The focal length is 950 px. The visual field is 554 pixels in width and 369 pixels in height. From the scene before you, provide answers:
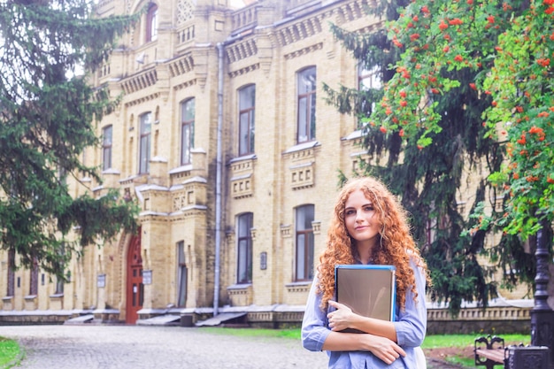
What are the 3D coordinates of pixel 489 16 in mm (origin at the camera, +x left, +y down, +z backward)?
(-2411, -1905, -10727)

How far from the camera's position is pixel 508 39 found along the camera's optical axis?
10.4 m

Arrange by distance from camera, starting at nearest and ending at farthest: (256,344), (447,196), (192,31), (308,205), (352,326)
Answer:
(352,326) < (447,196) < (256,344) < (308,205) < (192,31)

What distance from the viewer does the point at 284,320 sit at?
26.8 metres

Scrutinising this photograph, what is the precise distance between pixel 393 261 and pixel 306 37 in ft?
78.8

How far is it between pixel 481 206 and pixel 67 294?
26.4 metres

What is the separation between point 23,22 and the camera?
786 inches

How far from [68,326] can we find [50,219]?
10.9 metres

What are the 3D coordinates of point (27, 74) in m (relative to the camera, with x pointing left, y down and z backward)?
(5.45, -2.40, -20.72)

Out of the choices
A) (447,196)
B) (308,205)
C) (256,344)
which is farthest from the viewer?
(308,205)

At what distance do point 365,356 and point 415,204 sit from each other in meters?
13.1

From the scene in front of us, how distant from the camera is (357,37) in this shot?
17750 mm

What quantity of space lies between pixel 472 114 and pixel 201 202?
15.3 meters

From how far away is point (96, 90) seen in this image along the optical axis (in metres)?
22.8

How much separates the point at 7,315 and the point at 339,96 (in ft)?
86.5

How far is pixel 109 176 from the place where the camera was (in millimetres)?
33406

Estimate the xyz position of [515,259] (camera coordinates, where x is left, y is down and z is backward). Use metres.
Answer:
(-4.01, 1.26, -15.91)

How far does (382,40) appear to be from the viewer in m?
17.7

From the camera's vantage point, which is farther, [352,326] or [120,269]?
[120,269]

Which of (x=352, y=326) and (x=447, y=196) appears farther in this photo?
(x=447, y=196)

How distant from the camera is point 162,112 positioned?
3272 centimetres

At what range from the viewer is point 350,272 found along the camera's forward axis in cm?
368
